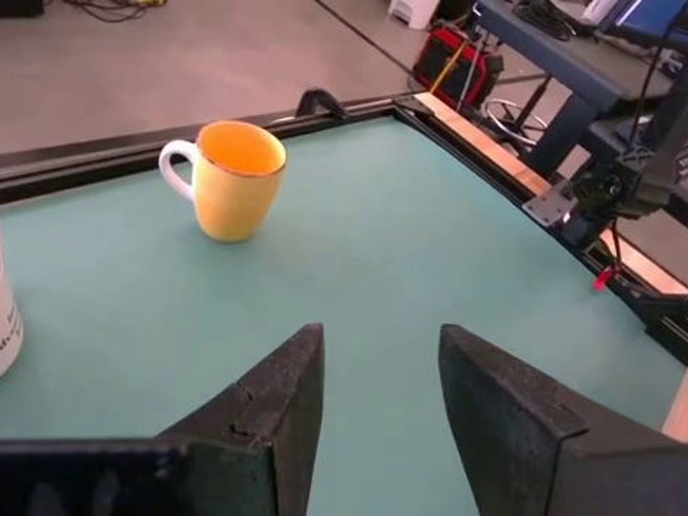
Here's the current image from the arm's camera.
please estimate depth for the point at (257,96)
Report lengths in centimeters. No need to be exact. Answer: 254 centimeters
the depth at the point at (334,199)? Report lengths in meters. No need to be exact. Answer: 0.61 meters
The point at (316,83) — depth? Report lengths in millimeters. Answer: 2882 millimeters
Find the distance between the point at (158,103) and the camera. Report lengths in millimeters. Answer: 2194 millimeters
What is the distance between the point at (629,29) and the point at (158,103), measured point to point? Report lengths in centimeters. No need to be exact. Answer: 197 centimeters
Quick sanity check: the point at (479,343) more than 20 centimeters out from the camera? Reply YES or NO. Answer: NO
